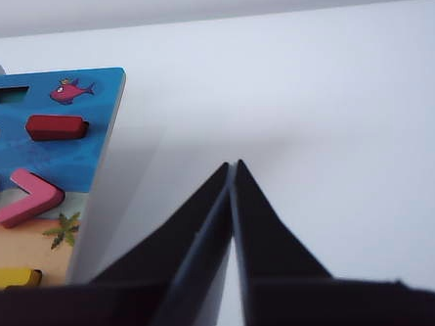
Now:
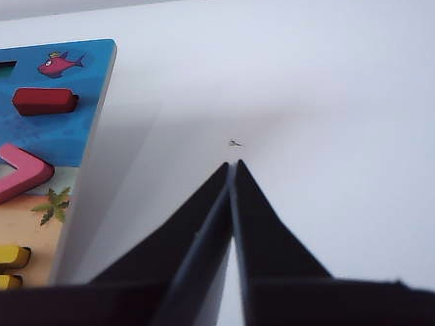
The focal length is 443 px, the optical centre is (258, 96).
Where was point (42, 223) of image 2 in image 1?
[53, 247]
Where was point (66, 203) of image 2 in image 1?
[76, 227]
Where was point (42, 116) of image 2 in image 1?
[53, 141]
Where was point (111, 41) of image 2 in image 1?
[121, 70]
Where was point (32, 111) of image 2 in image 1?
[44, 136]
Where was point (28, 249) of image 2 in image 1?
[40, 272]
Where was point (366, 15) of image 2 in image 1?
[363, 44]
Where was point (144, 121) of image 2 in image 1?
[148, 145]
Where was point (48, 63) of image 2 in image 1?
[59, 89]
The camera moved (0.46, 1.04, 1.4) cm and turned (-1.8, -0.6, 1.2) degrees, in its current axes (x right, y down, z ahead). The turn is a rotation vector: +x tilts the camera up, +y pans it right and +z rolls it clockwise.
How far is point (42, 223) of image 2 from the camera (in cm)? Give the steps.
Match in image 1: (53, 247)
Lens distortion: small
Without the rotation = (53, 247) rotated by (1.8, 0.6, -1.2) degrees = (64, 235)
Shift in x = 64 - 42 = 22 px
Pixels from centre = 64 - 258 = -194 px
Depth = (focal length × move right - pixels from centre × move ahead) / shift = (443 × 0.46 - (-194) × 1.4) / 22 = (203.78 - (-271.6)) / 22 = 475.38 / 22 = 21.6 cm
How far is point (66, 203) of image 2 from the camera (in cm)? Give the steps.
Match in image 1: (76, 227)
Lens distortion: small
Without the rotation = (76, 227) rotated by (1.8, 0.6, -1.2) degrees = (86, 215)
Shift in x = 86 - 66 = 20 px
Pixels from centre = 86 - 258 = -172 px
Depth = (focal length × move right - pixels from centre × move ahead) / shift = (443 × 0.46 - (-172) × 1.4) / 20 = (203.78 - (-240.8)) / 20 = 444.58 / 20 = 22.2 cm
